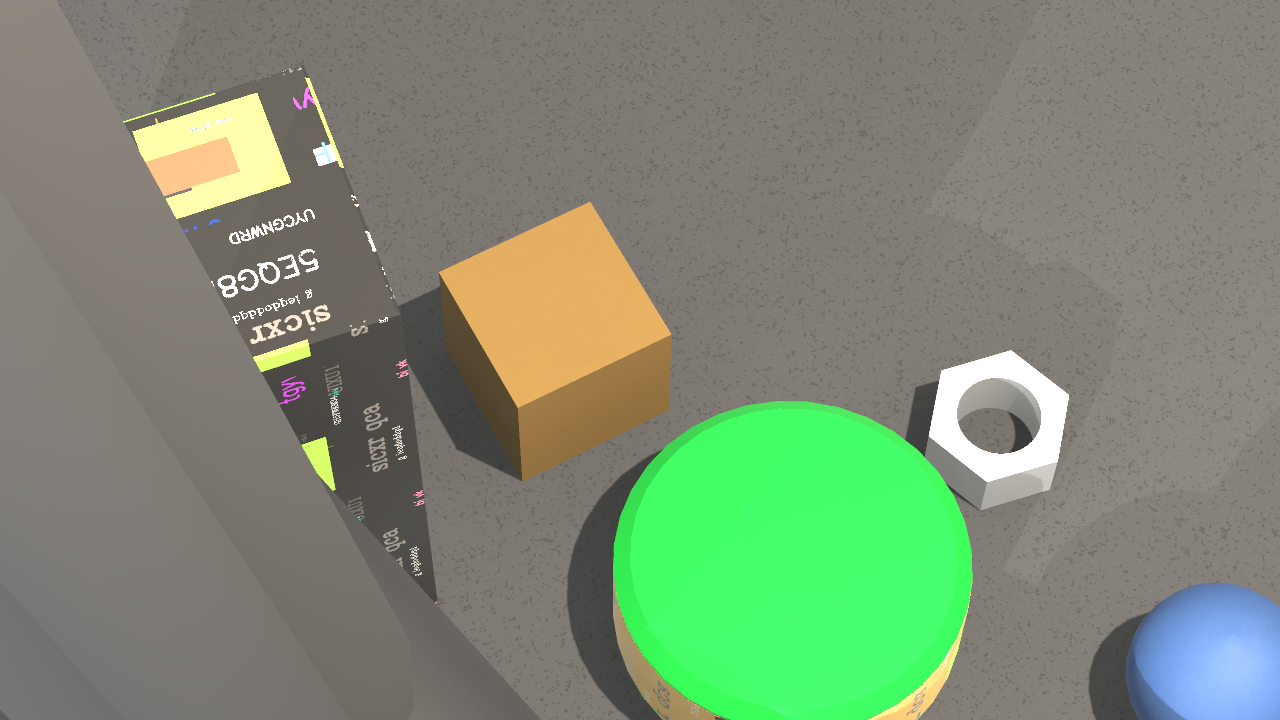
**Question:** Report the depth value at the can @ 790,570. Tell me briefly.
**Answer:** Its depth is about 766 mm.

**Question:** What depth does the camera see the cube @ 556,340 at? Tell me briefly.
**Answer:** Estimated at 785 mm.

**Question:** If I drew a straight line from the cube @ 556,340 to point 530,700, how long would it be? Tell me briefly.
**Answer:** It's about 87 mm.

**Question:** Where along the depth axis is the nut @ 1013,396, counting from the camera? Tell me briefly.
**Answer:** Somewhere near 816 mm.

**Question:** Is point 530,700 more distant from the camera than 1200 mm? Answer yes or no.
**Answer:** No

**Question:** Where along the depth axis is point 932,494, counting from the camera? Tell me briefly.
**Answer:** About 775 mm.

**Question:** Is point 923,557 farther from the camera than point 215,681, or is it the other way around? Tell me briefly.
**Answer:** The farther one is point 923,557.

